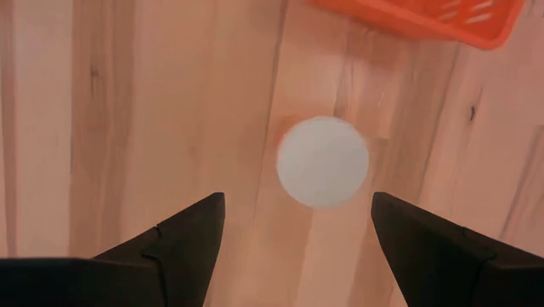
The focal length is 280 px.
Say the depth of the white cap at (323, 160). 5.2 inches.
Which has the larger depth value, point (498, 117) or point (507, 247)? Point (498, 117).
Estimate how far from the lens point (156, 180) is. 7.8 inches.
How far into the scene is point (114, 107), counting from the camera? 7.3 inches.
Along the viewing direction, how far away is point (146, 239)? 2.6 inches.
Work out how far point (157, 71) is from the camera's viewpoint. 7.2 inches.
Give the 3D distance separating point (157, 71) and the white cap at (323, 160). 5.0 inches.
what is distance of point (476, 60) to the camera 7.5 inches.
